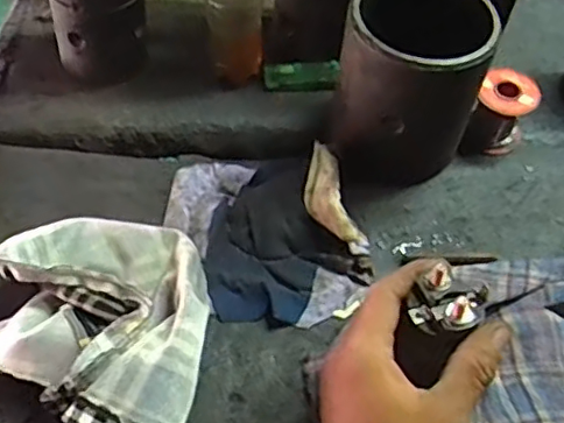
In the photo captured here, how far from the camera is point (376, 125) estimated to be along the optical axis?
51.7 cm

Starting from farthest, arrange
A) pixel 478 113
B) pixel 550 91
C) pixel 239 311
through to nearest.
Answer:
pixel 550 91 → pixel 478 113 → pixel 239 311

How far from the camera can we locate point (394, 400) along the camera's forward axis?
1.173ft

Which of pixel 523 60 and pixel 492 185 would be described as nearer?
pixel 492 185

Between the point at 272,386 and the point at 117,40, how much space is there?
32.9 centimetres

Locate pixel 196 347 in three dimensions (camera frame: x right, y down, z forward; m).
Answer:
(-0.050, 0.080, 0.396)

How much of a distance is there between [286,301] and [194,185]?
0.13 m

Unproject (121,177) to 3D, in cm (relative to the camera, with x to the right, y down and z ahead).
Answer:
(-13.3, -2.8, 55.5)

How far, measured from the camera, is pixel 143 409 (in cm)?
37.0

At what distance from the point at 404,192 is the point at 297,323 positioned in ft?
0.52

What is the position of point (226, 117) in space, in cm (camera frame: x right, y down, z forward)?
(-5.0, -8.6, 61.1)

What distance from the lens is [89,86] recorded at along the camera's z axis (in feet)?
2.01

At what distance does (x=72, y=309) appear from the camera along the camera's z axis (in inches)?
16.75

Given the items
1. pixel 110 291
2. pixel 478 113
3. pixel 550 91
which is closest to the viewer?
pixel 110 291

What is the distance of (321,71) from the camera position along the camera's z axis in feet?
2.06

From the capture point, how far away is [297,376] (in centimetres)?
45.9

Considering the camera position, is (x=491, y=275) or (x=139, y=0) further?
(x=139, y=0)

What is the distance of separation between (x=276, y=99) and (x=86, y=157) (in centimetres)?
17.7

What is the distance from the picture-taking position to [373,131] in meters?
0.52

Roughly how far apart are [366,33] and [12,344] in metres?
0.31

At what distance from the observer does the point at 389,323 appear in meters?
0.38

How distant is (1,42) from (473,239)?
473 mm
